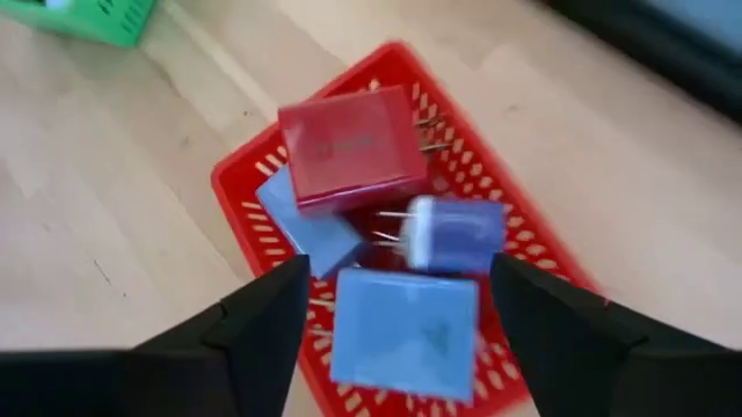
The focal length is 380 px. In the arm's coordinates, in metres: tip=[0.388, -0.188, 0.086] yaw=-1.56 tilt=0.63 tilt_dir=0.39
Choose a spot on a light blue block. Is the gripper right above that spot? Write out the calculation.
Light blue block: pixel (406, 330)
Where the gripper would land: (425, 276)
Gap right in the picture ≈ -0.008 m
Gap up in the picture ≈ -0.021 m
Picture right, in the arm's axes = (cos(yaw), sin(yaw)) = (cos(-1.56), sin(-1.56)) = (0.011, -1.000)
Picture up, in the arm's axes = (-sin(yaw), cos(yaw)) = (1.000, 0.011)
Move = gap right * picture right + gap up * picture up = -0.008 * (0.011, -1.000) + (-0.021) * (1.000, 0.011) = (-0.021, 0.008) m
Goal = tip + move = (0.388, -0.188) + (-0.021, 0.008) = (0.367, -0.180) m
Distance to move = sqrt((-0.021)^2 + 0.008^2) = 0.022 m
Lined up (within 0.02 m)? 0.022 >= 0.02, so no
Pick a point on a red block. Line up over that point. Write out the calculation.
Red block: pixel (348, 146)
Where the gripper would land: (425, 276)
Gap right in the picture ≈ -0.028 m
Gap up in the picture ≈ 0.052 m
Picture right, in the arm's axes = (cos(yaw), sin(yaw)) = (cos(-1.56), sin(-1.56)) = (0.011, -1.000)
Picture up, in the arm's axes = (-sin(yaw), cos(yaw)) = (1.000, 0.011)
Move = gap right * picture right + gap up * picture up = -0.028 * (0.011, -1.000) + 0.052 * (1.000, 0.011) = (0.052, 0.029) m
Goal = tip + move = (0.388, -0.188) + (0.052, 0.029) = (0.440, -0.159) m
Distance to move = sqrt(0.052^2 + 0.029^2) = 0.060 m
Lined up already (within 0.02 m)? 0.060 >= 0.02, so no
